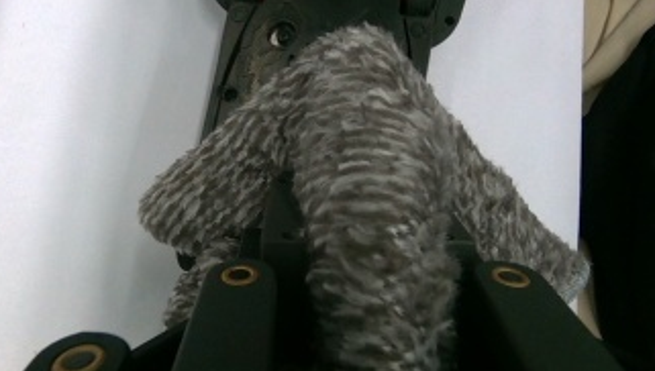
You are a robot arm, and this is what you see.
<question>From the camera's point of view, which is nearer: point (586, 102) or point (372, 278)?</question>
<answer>point (372, 278)</answer>
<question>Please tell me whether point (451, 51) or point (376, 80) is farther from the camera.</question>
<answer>point (451, 51)</answer>
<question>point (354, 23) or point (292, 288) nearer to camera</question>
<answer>point (292, 288)</answer>
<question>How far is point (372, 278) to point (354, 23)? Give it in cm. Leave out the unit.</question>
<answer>9.8</answer>
